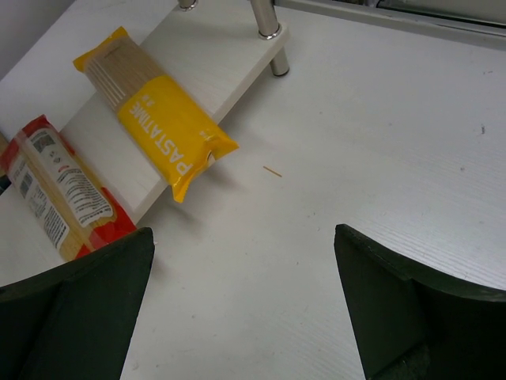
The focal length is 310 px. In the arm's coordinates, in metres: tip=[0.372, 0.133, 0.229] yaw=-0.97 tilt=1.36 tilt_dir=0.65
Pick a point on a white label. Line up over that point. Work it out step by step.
White label: at (87, 202)
Spot straight below the gripper: (299, 297)
Offset right in the image ≈ -0.198 m
Offset up in the image ≈ 0.087 m
Image right, in the arm's axes = (cos(yaw), sin(yaw)) = (cos(-0.97), sin(-0.97)) = (0.565, -0.825)
Image up, in the arm's axes = (-sin(yaw), cos(yaw)) = (0.825, 0.565)
Move = offset right × image right + offset up × image up = -0.198 × (0.565, -0.825) + 0.087 × (0.825, 0.565) = (-0.040, 0.213) m
Target = tip + move = (0.372, 0.133) + (-0.040, 0.213) = (0.332, 0.346) m
Length of the move = √((-0.040)² + 0.213²) = 0.217 m
Lined up to begin with (within 0.02 m)? 0.217 ≥ 0.02, so no
